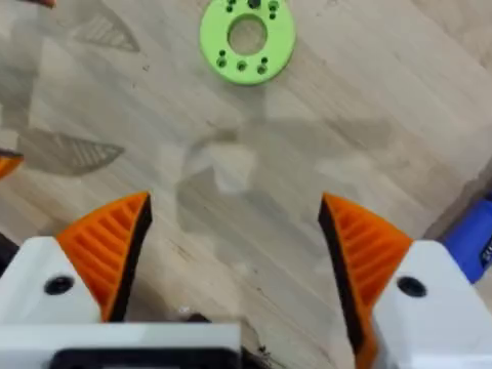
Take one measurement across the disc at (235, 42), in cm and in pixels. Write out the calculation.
Physical span ≈ 8.9 cm
Edge pixels: (200, 42), (294, 42)
Span in the image = 294 - 200 = 94 px
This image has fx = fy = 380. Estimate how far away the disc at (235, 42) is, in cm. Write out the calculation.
Distance = focal length × physical span / span in the image = 380 × 8.9 / 94 = 36.0 cm
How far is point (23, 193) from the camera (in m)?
0.41
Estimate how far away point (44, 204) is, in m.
0.41
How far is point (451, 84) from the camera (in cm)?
37.2
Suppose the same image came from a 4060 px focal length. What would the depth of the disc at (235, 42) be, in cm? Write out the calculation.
Distance = focal length × physical span / span in the image = 4060 × 8.9 / 94 = 384.4 cm
